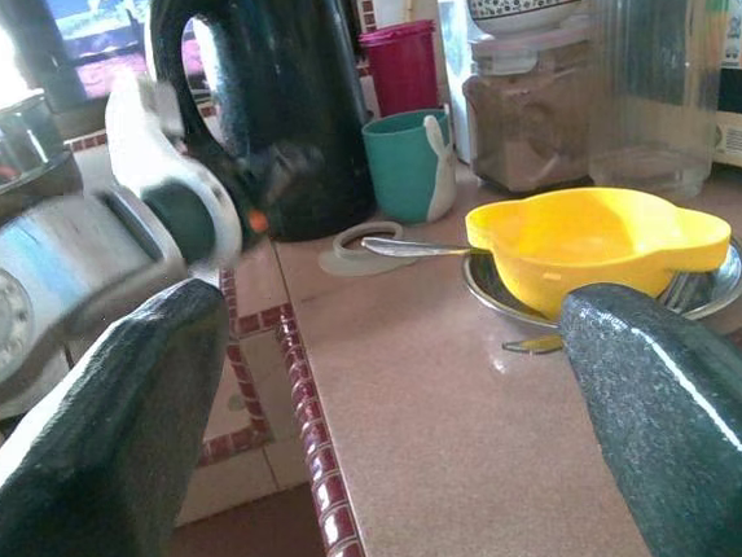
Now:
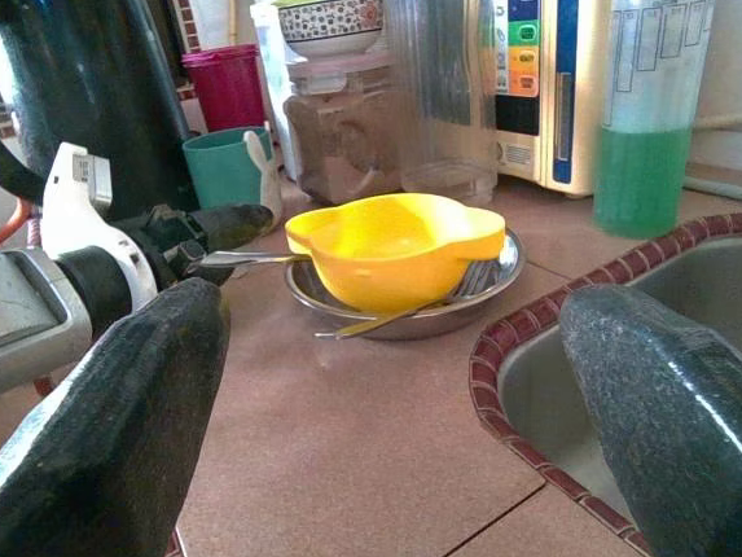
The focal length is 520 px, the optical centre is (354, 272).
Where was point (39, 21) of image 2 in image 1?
[243, 15]
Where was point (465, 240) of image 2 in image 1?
[678, 248]
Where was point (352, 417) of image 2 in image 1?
[532, 430]
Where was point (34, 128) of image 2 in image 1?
[233, 115]
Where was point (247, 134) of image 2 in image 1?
[427, 118]
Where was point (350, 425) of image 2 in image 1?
[529, 439]
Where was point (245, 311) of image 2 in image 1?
[417, 300]
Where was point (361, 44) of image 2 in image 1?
[556, 17]
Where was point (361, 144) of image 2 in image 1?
[547, 127]
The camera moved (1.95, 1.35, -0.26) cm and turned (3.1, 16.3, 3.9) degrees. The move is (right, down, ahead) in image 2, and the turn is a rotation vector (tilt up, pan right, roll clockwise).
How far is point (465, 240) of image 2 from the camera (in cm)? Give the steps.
Same point in image 1: (678, 248)
Lens distortion: small
Without the rotation = (678, 248) rotated by (-3.1, -16.3, -3.9) degrees = (498, 263)
Disparity in x = 498 - 465 = 33 px
Pixels from centre = 498 - 354 = 144 px
Depth = (focal length × move right - pixels from centre × move ahead) / disparity = (520 × 1.95 - 144 × (-0.26)) / 33 = (1014 - (-37.44)) / 33 = 1051.44 / 33 = 31.9 cm
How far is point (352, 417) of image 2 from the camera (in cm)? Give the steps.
Same point in image 1: (532, 430)
Lens distortion: small
Without the rotation = (532, 430) rotated by (-3.1, -16.3, -3.9) degrees = (390, 444)
Disparity in x = 390 - 352 = 38 px
Pixels from centre = 390 - 354 = 36 px
Depth = (focal length × move right - pixels from centre × move ahead) / disparity = (520 × 1.95 - 36 × (-0.26)) / 38 = (1014 - (-9.36)) / 38 = 1023.36 / 38 = 26.9 cm
